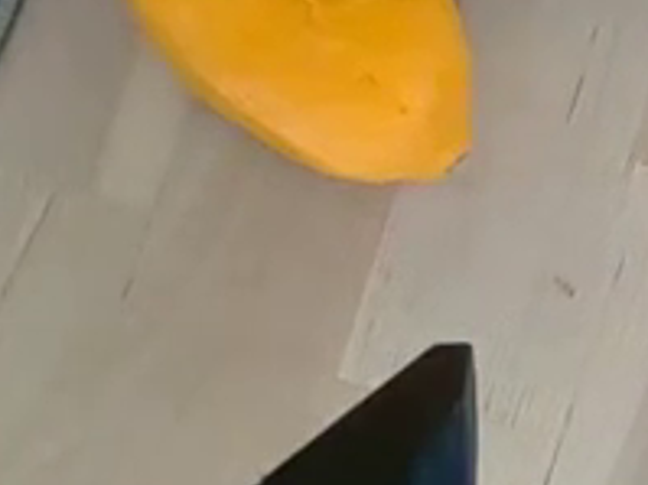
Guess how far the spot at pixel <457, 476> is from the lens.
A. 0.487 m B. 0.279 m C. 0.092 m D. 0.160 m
C
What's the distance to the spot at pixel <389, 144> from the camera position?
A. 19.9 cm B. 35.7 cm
A
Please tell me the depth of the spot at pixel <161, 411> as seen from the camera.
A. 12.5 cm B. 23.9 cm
B
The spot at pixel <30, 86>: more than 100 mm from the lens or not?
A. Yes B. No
A
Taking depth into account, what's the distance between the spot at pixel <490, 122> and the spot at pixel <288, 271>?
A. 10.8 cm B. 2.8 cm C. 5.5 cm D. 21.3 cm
C
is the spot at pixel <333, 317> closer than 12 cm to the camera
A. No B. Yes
A
